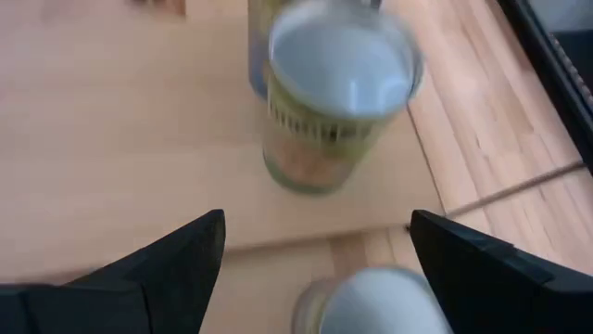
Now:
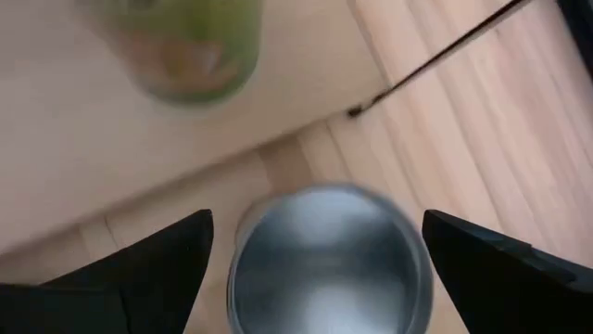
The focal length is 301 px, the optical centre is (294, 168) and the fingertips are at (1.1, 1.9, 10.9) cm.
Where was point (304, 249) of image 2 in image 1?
[363, 313]
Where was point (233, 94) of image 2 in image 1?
[330, 193]
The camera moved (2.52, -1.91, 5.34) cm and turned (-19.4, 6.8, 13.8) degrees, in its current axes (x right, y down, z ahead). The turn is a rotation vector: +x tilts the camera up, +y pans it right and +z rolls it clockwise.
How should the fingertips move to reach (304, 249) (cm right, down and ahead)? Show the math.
In image 1: (363, 313)
Lens distortion: small
Corrected for the turn = (363, 313) rotated by (19.4, -6.8, -13.8) degrees = (339, 186)
Parallax in y = 186 - 249 = -63 px
Pixels from centre = 186 - 168 = 18 px
Depth = (focal length * move down - pixels from centre * move ahead) / parallax = (301 * (-1.91) - 18 * 5.34) / (-63) = (-574.91 - 96.12) / (-63) = -671.03 / (-63) = 10.7 cm
Right of the camera = (x - centre x) * depth / focal length = (304 - 294) * 10.7 / 301 = 0.4 cm
Down from the camera = (y - centre y) * depth / focal length = (249 - 168) * 10.7 / 301 = 2.9 cm
Offset = (right, down, depth) - fingertips = (0.4, 2.9, 10.7) - (1.1, 1.9, 10.9) = (-0.7, 1.0, -0.2) cm
Between the fingers? yes
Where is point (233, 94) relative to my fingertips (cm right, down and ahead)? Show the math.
In image 1: (330, 193)
Lens distortion: small
Corrected for the turn = (330, 193) rotated by (19.4, -6.8, -13.8) degrees = (287, 85)
Parallax in x = 287 - 233 = 54 px
Pixels from centre = 287 - 294 = -7 px
Depth = (focal length * move right - pixels from centre * move ahead) / parallax = (301 * 2.52 - (-7) * 5.34) / 54 = (758.52 - (-37.38)) / 54 = 795.9 / 54 = 14.7 cm
Right of the camera = (x - centre x) * depth / focal length = (233 - 294) * 14.7 / 301 = -3.0 cm
Down from the camera = (y - centre y) * depth / focal length = (94 - 168) * 14.7 / 301 = -3.6 cm
Offset = (right, down, depth) - fingertips = (-3.0, -3.6, 14.7) - (1.1, 1.9, 10.9) = (-4.1, -5.5, 3.8) cm
Between the fingers? no
